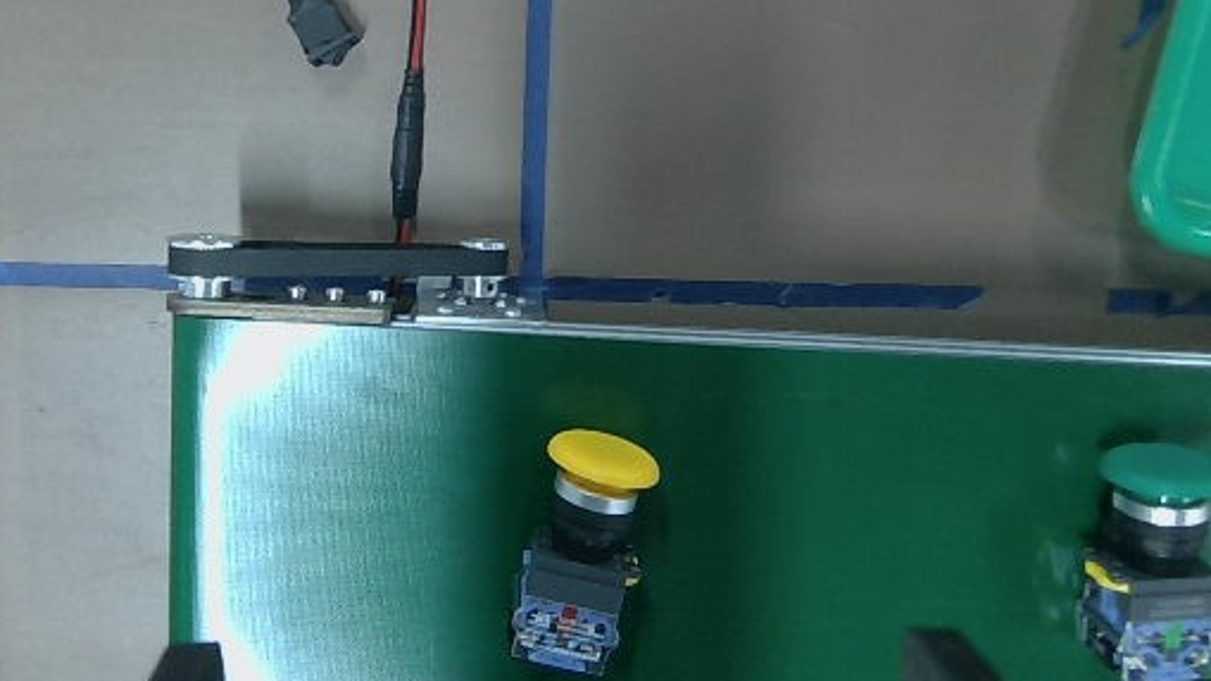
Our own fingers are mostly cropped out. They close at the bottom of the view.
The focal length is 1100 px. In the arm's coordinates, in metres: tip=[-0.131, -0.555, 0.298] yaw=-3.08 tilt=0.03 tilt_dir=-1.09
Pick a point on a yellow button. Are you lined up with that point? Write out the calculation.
Yellow button: at (607, 463)
Spot straight below the gripper: (516, 369)
Offset right in the picture ≈ 0.031 m
Offset up in the picture ≈ -0.030 m
Picture right, in the arm's axes = (cos(yaw), sin(yaw)) = (cos(-3.08), sin(-3.08)) = (-0.998, -0.062)
Picture up, in the arm's axes = (-sin(yaw), cos(yaw)) = (0.062, -0.998)
Move = offset right × picture right + offset up × picture up = 0.031 × (-0.998, -0.062) + (-0.030) × (0.062, -0.998) = (-0.033, 0.028) m
New position = tip + move = (-0.131, -0.555) + (-0.033, 0.028) = (-0.164, -0.527) m
Length of the move = √((-0.033)² + 0.028²) = 0.043 m
Lined up (within 0.02 m)? 0.043 ≥ 0.02, so no
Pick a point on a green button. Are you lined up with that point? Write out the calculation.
Green button: at (1157, 472)
Spot straight below the gripper: (516, 369)
Offset right in the picture ≈ 0.217 m
Offset up in the picture ≈ -0.036 m
Picture right, in the arm's axes = (cos(yaw), sin(yaw)) = (cos(-3.08), sin(-3.08)) = (-0.998, -0.062)
Picture up, in the arm's axes = (-sin(yaw), cos(yaw)) = (0.062, -0.998)
Move = offset right × picture right + offset up × picture up = 0.217 × (-0.998, -0.062) + (-0.036) × (0.062, -0.998) = (-0.219, 0.022) m
New position = tip + move = (-0.131, -0.555) + (-0.219, 0.022) = (-0.350, -0.533) m
Length of the move = √((-0.219)² + 0.022²) = 0.220 m
Lined up (within 0.02 m)? 0.220 ≥ 0.02, so no
